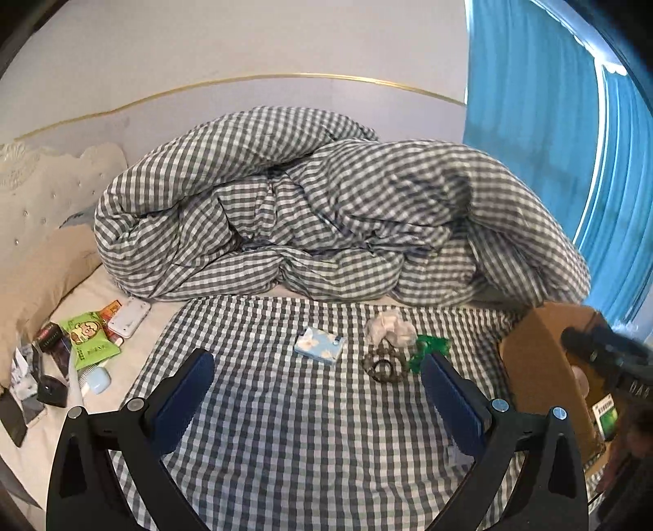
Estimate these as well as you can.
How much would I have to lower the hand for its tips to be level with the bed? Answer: 9.4 inches
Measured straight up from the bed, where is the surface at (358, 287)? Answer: 1.6 inches
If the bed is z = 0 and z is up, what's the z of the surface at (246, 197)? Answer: 7.8 inches
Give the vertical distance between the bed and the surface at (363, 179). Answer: 9.9 inches
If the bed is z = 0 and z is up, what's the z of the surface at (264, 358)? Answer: 0.0 inches
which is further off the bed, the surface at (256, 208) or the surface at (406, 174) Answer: the surface at (406, 174)
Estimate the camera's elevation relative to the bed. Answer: 13.5 inches
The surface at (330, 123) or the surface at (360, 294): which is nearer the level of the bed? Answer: the surface at (360, 294)
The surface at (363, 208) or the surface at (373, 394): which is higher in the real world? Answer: the surface at (363, 208)
